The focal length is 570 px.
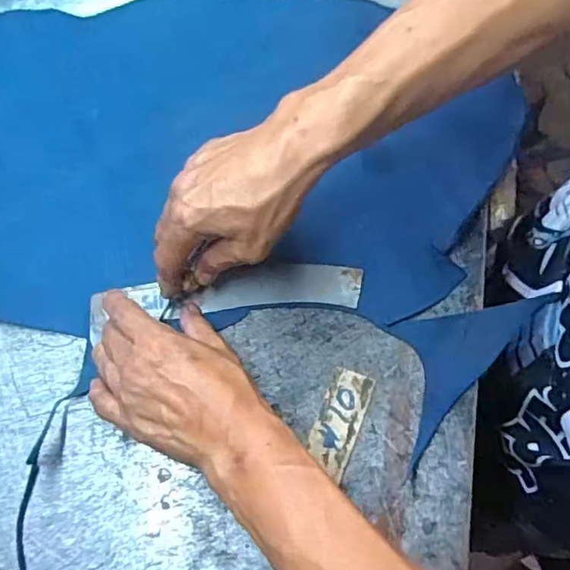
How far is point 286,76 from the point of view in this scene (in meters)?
0.518

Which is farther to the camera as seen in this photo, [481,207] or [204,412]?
[481,207]

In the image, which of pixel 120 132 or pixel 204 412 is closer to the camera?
pixel 204 412

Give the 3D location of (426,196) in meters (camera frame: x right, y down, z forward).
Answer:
(0.112, -0.070, 0.460)

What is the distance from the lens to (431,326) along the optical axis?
43.1cm

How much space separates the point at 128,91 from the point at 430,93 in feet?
0.984

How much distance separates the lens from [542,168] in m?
1.578

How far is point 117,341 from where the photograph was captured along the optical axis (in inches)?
14.55

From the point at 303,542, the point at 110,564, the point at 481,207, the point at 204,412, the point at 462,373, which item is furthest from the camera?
the point at 481,207

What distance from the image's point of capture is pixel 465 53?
32.6 centimetres

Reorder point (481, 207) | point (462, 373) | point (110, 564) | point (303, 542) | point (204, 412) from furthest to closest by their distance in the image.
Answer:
point (481, 207), point (462, 373), point (110, 564), point (204, 412), point (303, 542)

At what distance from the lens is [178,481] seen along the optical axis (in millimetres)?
396

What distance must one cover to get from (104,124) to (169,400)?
11.49 inches

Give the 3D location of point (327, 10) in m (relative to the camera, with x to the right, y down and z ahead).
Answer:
(0.038, -0.249, 0.528)

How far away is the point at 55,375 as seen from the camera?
42.2 cm

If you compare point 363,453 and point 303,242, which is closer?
point 363,453

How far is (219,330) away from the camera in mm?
435

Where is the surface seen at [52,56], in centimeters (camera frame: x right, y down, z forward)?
(-21.8, -21.4, 52.4)

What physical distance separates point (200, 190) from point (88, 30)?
288 mm

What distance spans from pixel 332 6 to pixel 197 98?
5.87 inches

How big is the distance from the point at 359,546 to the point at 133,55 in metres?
0.461

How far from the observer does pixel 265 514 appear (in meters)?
0.287
